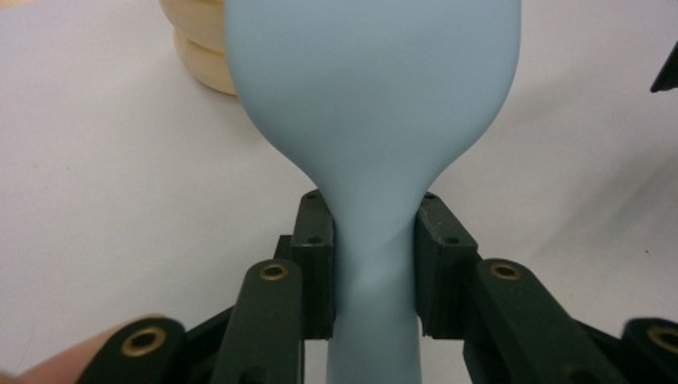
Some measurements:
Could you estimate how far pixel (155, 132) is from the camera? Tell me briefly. Somewhere near 0.213m.
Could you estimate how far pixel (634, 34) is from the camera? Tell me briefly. Somewhere near 0.330m.
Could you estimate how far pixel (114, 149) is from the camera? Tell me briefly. Somewhere near 0.203m.
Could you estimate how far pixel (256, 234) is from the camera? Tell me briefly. Somewhere near 0.183m.
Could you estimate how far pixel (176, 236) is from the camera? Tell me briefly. Somewhere near 0.178m.
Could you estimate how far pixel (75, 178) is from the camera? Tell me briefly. Somewhere near 0.190m.
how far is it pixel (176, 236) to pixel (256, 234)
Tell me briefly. About 0.041m apart.
